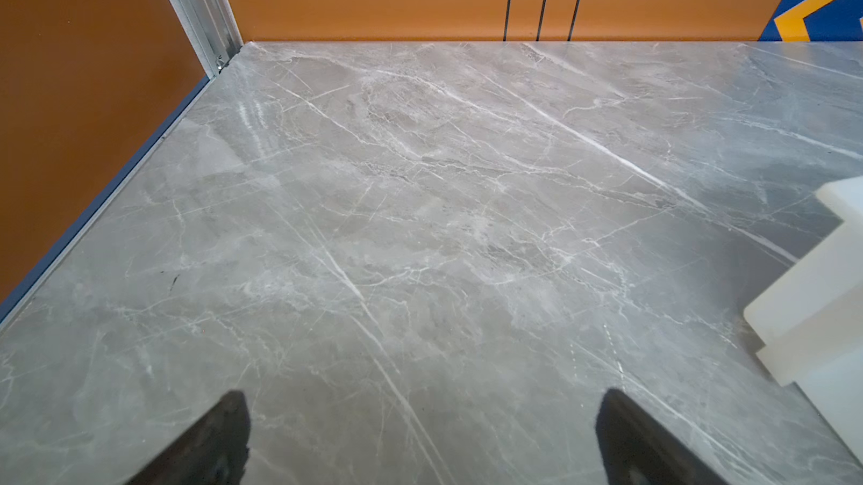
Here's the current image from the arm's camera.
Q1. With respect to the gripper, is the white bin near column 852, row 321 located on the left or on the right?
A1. Right.

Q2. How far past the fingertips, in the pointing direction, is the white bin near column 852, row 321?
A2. 3.2 centimeters.

